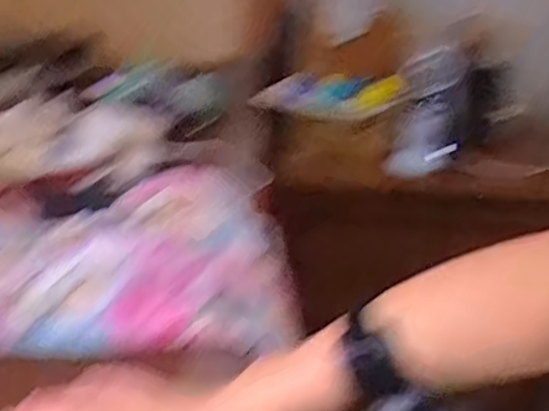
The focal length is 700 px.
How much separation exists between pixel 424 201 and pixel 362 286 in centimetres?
18.7

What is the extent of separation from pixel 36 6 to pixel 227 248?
3.520 feet

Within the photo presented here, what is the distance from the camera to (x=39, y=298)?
21.51 inches

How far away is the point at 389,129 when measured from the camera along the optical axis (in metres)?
1.012

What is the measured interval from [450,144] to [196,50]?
18.13 inches

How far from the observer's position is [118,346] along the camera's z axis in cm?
52.7

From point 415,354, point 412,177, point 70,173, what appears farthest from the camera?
point 412,177

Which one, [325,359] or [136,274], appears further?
[136,274]

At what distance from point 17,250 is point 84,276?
70mm

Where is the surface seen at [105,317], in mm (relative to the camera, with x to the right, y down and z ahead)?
(-130, 87, 538)

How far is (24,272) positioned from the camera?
56.7 cm

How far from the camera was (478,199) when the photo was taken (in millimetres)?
1018

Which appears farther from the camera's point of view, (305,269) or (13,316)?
(305,269)

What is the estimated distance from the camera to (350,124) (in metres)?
1.021

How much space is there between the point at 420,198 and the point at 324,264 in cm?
18.8

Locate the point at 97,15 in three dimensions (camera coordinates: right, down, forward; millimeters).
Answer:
(-359, -385, 1411)

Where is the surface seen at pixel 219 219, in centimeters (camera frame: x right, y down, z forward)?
(-4.9, 1.3, 63.4)

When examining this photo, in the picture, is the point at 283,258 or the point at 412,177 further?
the point at 412,177

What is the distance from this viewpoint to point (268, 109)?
1.080 meters

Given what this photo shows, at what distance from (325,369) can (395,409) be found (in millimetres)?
47

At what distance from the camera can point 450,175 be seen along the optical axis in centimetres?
102.1

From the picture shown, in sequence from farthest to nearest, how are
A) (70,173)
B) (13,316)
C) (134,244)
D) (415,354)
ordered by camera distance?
(70,173) → (134,244) → (13,316) → (415,354)

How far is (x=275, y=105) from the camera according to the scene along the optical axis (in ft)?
3.472
